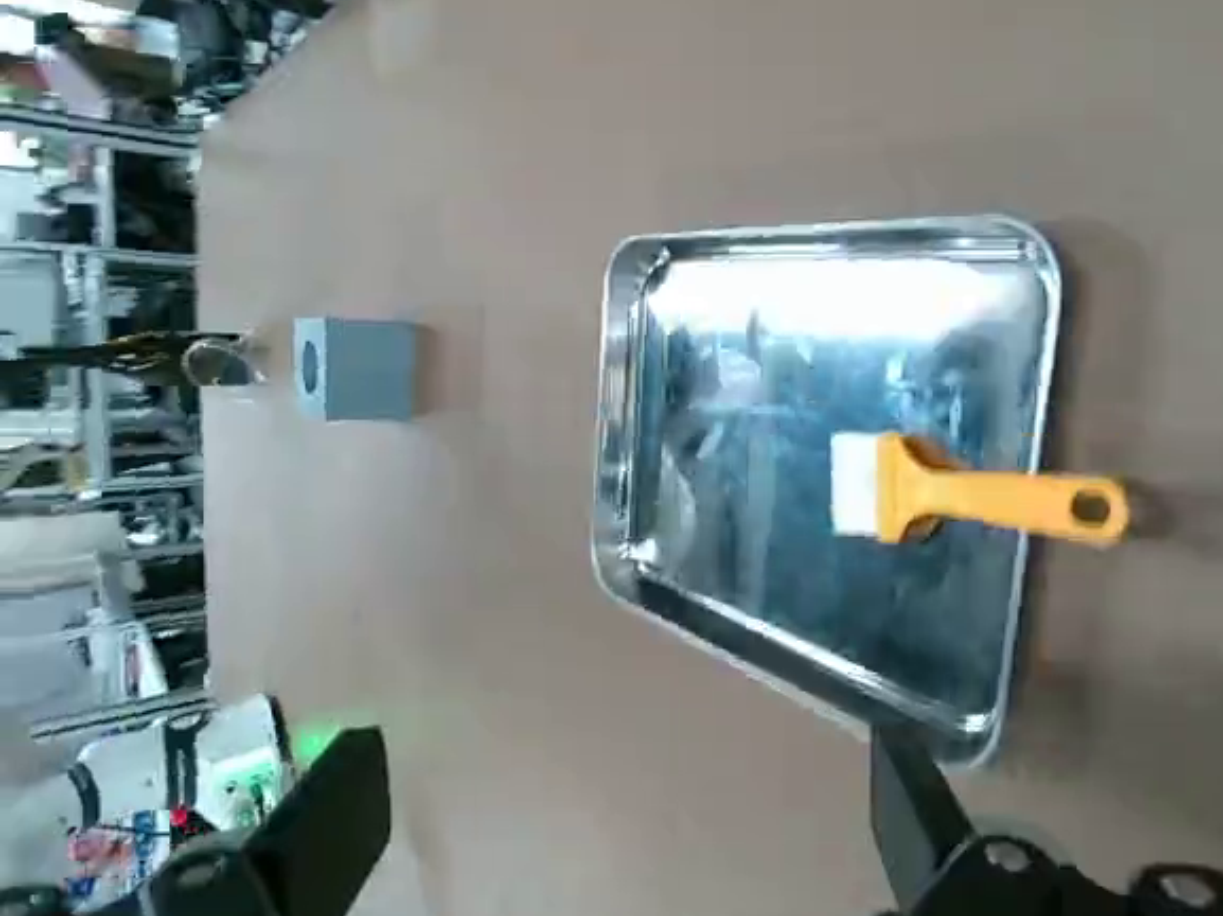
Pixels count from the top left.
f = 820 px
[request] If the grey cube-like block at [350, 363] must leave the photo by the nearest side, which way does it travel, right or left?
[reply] left
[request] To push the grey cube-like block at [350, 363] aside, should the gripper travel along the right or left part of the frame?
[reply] left
